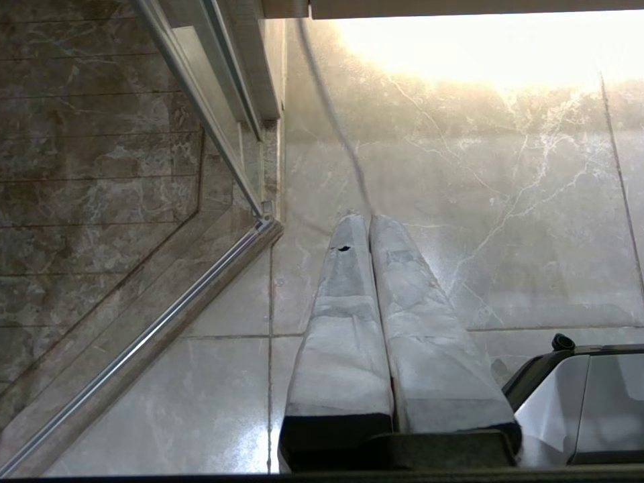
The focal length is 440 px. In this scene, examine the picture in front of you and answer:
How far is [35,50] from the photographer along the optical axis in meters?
0.73

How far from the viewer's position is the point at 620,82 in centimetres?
74.0

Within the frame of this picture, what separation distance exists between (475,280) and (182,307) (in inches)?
16.75

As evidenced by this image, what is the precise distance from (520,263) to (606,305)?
139 millimetres

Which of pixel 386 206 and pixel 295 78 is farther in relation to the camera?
pixel 295 78

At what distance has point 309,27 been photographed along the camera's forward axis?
74.6 centimetres

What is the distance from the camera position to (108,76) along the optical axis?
2.361 ft

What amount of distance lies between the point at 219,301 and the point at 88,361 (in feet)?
0.62

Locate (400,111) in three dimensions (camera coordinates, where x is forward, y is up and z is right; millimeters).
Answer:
(719, 215, 127)

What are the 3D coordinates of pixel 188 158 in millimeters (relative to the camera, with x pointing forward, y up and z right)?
(680, 130, -211)

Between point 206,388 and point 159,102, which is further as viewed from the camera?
point 159,102

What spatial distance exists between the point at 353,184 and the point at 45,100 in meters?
0.52

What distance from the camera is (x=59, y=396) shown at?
57.5 centimetres

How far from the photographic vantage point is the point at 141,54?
0.73 metres

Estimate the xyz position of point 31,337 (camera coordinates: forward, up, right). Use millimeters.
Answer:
(603, -133, -405)

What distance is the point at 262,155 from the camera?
2.177 feet

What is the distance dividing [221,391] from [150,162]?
14.33 inches

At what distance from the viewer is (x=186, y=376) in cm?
60.6

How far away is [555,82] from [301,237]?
0.51 m

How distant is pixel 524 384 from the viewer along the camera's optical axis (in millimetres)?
403
